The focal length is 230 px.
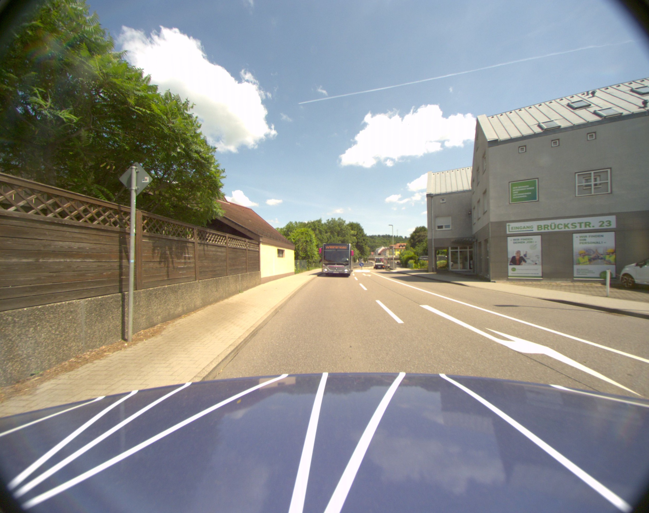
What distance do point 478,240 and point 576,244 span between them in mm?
6563

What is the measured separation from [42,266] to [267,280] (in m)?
10.4

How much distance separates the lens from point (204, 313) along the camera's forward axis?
6.35 metres

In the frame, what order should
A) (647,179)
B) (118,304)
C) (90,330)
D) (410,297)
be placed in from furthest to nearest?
(647,179)
(410,297)
(118,304)
(90,330)

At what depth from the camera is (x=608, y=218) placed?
11606mm

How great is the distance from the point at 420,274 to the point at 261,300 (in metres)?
20.3

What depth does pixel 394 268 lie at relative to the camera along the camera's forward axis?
44.2 m

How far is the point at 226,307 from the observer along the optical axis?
723 cm

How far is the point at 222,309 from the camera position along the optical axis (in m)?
6.90

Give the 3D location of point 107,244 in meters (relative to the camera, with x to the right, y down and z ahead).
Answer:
(-3.63, -0.24, 3.79)

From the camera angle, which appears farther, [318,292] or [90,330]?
[318,292]

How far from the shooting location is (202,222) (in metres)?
7.50

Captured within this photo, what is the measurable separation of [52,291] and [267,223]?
1943 cm

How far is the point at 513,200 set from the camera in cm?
1334

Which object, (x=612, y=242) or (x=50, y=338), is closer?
(x=50, y=338)

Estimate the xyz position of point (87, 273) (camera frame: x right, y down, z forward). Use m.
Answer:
(-3.62, 0.21, 3.46)

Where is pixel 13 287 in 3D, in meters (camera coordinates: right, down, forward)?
(-3.59, 0.33, 2.63)

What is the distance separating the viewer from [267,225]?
2108 centimetres

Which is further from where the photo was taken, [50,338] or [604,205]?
[604,205]

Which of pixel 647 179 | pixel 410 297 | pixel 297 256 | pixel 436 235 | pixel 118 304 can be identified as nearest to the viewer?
pixel 118 304

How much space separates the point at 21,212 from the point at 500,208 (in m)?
18.0

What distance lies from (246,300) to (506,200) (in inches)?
605

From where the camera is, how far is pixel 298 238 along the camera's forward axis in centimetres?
2973
